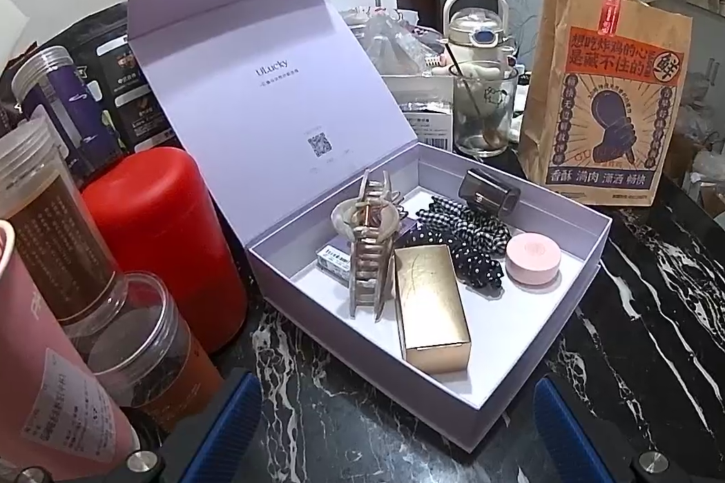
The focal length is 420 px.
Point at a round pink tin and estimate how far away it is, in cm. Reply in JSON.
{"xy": [532, 260], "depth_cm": 34.9}
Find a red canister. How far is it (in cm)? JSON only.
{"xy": [168, 236], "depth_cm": 24.8}
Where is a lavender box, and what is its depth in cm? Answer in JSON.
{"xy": [502, 395], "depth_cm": 24.8}
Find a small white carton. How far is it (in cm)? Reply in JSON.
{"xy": [335, 260], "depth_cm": 37.2}
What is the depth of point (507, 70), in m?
0.529
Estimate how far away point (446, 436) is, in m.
0.263
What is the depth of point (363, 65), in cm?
41.4
